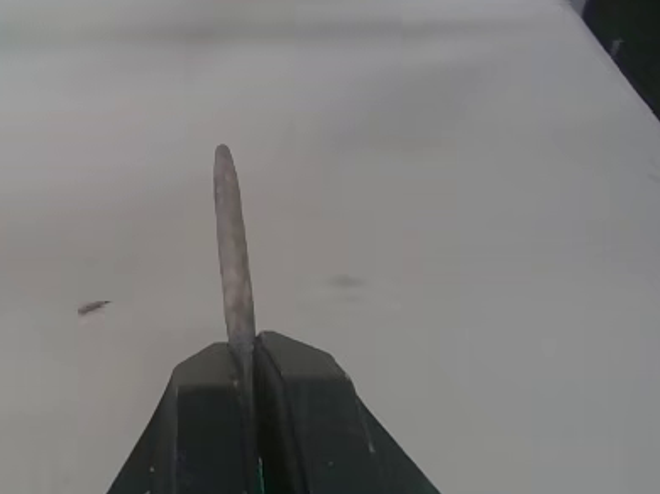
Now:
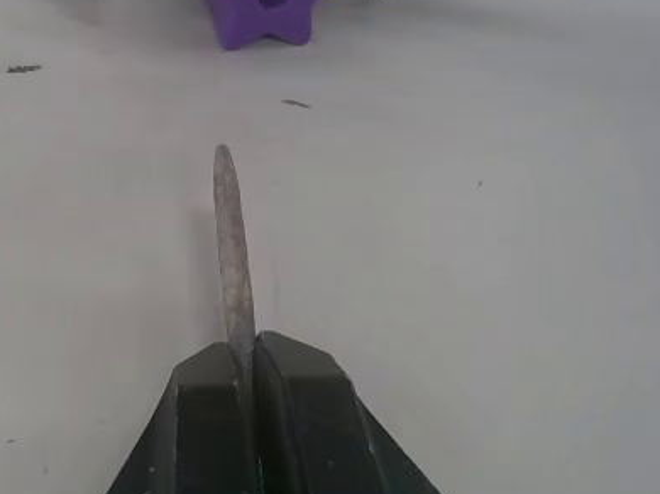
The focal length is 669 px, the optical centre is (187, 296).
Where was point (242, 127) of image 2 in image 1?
[309, 317]
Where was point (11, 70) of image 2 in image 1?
[81, 311]
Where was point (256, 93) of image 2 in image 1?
[307, 279]
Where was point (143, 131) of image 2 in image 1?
hidden
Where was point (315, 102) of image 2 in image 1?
[361, 274]
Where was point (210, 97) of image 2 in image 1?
[269, 293]
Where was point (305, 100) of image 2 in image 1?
[352, 275]
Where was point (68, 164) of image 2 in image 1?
hidden
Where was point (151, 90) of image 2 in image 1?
[214, 300]
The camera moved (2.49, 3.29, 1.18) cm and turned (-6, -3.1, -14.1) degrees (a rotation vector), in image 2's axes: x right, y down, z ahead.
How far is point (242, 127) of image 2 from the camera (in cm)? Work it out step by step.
In image 1: (309, 317)
Lens distortion: small
Without the rotation = (309, 317) rotated by (6, 3.1, 14.1) degrees = (346, 281)
Disparity in y = 281 - 127 = 154 px
Pixels from centre = 281 - 296 = -15 px
Depth = (focal length * move down - pixels from centre * move ahead) / disparity = (669 * 3.29 - (-15) * 1.18) / 154 = (2201.01 - (-17.7)) / 154 = 2218.71 / 154 = 14.4 cm
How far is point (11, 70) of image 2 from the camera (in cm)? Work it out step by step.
In image 1: (81, 311)
Lens distortion: small
Without the rotation = (81, 311) rotated by (6, 3.1, 14.1) degrees = (125, 220)
Disparity in y = 220 - 70 = 150 px
Pixels from centre = 220 - 296 = -76 px
Depth = (focal length * move down - pixels from centre * move ahead) / disparity = (669 * 3.29 - (-76) * 1.18) / 150 = (2201.01 - (-89.68)) / 150 = 2290.69 / 150 = 15.3 cm
